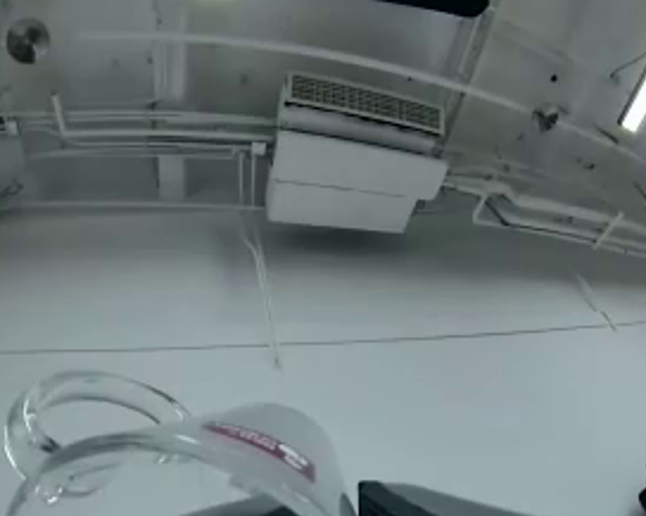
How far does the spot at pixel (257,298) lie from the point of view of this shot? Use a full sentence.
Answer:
Relative to the camera, the spot at pixel (257,298) sits at a depth of 1.825 metres.
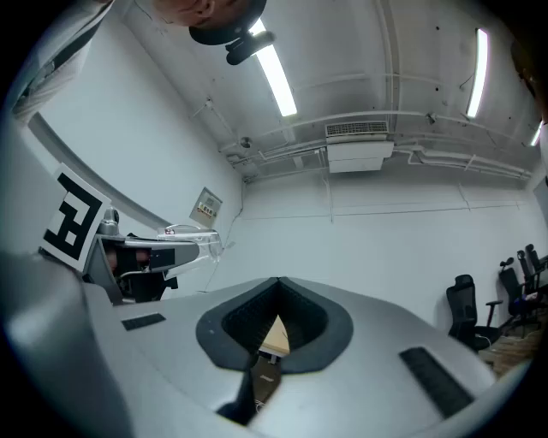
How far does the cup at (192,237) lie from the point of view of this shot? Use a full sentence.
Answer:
Relative to the camera, the cup at (192,237) sits at a depth of 0.174 metres.
